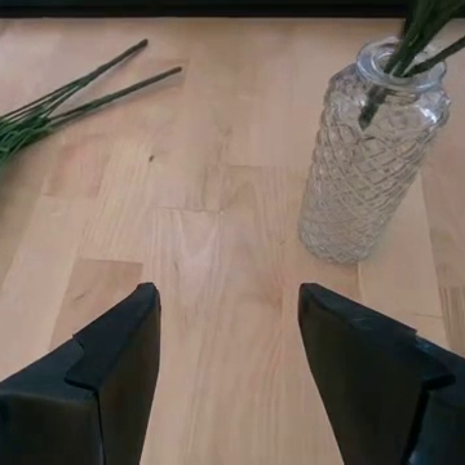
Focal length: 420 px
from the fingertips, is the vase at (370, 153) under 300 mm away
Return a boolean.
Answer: true
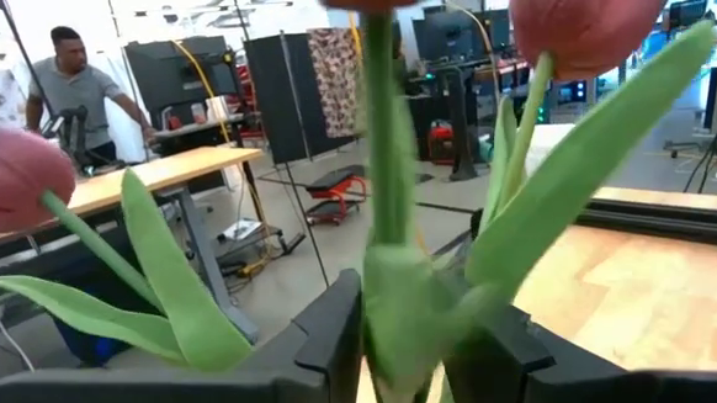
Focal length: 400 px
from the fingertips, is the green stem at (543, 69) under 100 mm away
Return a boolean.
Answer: true
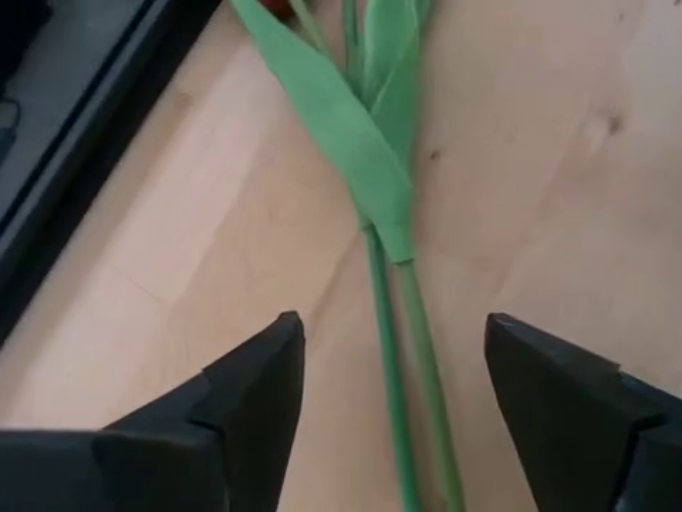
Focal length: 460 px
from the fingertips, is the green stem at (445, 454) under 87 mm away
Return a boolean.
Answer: true
